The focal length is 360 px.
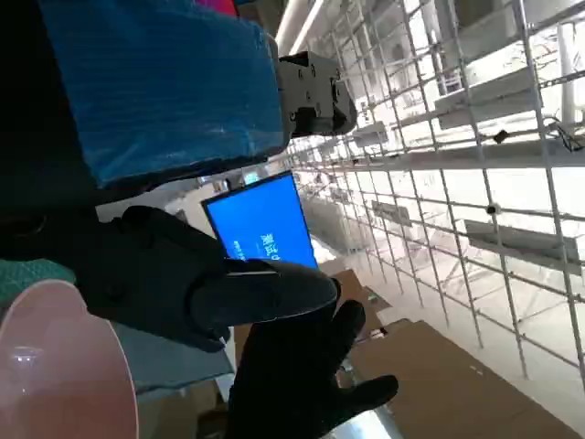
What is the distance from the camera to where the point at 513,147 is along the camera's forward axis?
273.1 centimetres

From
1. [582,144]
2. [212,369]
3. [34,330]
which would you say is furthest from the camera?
[582,144]

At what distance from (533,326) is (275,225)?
9.403 feet

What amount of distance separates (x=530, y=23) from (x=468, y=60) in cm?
54.5

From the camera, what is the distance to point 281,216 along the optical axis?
141.5 cm

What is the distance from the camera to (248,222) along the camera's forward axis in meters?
1.371

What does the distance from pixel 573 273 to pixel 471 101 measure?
1.558 metres

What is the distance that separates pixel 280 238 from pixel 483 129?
8.088 ft

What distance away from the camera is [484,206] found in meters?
3.272

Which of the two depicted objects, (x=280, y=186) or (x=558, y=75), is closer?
(x=280, y=186)

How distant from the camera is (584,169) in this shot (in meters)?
2.361

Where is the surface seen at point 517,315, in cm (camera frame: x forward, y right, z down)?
(324.0, 206.7, 85.9)

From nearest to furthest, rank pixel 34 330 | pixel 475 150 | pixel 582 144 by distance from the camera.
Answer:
pixel 34 330, pixel 582 144, pixel 475 150

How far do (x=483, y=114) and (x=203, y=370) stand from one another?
9.682ft

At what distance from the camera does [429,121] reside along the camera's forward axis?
3601mm

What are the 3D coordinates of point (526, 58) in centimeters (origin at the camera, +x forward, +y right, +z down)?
(244.6, 162.5, -112.9)

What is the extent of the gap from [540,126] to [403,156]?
5.874 feet

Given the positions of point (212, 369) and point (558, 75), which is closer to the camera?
point (212, 369)

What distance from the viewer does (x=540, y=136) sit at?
2.479 meters

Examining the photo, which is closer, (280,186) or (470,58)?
(280,186)

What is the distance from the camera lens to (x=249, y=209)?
1366 mm

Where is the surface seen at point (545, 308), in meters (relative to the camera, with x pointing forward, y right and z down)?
(2.984, 2.136, 0.730)

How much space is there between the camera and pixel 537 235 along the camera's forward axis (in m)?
2.880
